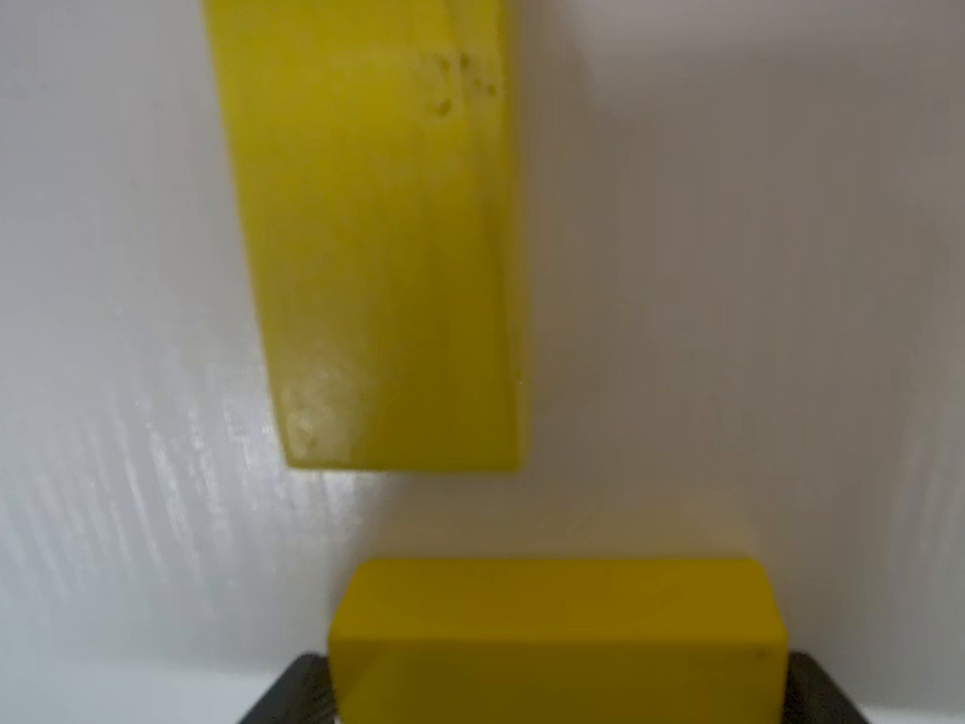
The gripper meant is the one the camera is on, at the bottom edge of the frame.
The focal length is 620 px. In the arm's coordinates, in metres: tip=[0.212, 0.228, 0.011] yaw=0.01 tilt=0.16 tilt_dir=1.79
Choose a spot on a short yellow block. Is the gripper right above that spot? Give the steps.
Short yellow block: at (556, 722)
Going straight down, the gripper lands at: (541, 704)
Error right in the image ≈ 0.002 m
Error up in the image ≈ 0.007 m (measured parallel to the ground, though from here the point appears below the landing spot)
Image right, in the arm's axes = (cos(yaw), sin(yaw)) = (cos(0.01), sin(0.01)) = (1.000, 0.010)
Image up, in the arm's axes = (-sin(yaw), cos(yaw)) = (-0.010, 1.000)
Move = error right * image right + error up * image up = 0.002 * (1.000, 0.010) + 0.007 * (-0.010, 1.000) = (0.002, 0.007) m
Goal = tip + move = (0.212, 0.228) + (0.002, 0.007) = (0.214, 0.235) m
Length of the move = sqrt(0.002^2 + 0.007^2) = 0.007 m
Lined up (within 0.02 m)? 0.007 < 0.02, so yes
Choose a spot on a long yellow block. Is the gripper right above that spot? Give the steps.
Long yellow block: at (369, 137)
Going straight down, the gripper lands at: (541, 704)
Error right in the image ≈ -0.019 m
Error up in the image ≈ 0.077 m
Image right, in the arm's axes = (cos(yaw), sin(yaw)) = (cos(0.01), sin(0.01)) = (1.000, 0.010)
Image up, in the arm's axes = (-sin(yaw), cos(yaw)) = (-0.010, 1.000)
Move = error right * image right + error up * image up = -0.019 * (1.000, 0.010) + 0.077 * (-0.010, 1.000) = (-0.020, 0.077) m
Goal = tip + move = (0.212, 0.228) + (-0.020, 0.077) = (0.192, 0.305) m
Length of the move = sqrt((-0.020)^2 + 0.077^2) = 0.080 m
Lined up (within 0.02 m)? 0.080 >= 0.02, so no
